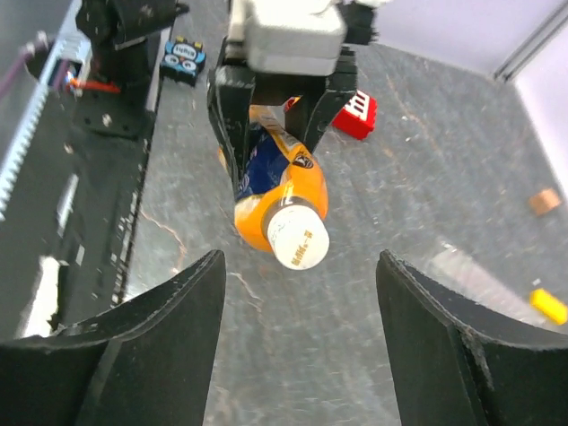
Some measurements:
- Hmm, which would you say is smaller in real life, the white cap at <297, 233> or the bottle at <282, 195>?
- the white cap
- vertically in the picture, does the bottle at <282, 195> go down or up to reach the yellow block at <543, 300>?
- down
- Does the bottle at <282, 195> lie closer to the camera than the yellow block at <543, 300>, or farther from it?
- closer
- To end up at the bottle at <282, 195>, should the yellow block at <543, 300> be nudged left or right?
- left
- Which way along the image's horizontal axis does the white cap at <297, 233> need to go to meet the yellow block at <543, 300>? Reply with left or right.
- right
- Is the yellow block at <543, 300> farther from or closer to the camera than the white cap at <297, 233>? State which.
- farther
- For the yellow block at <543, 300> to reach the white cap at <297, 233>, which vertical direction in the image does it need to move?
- up
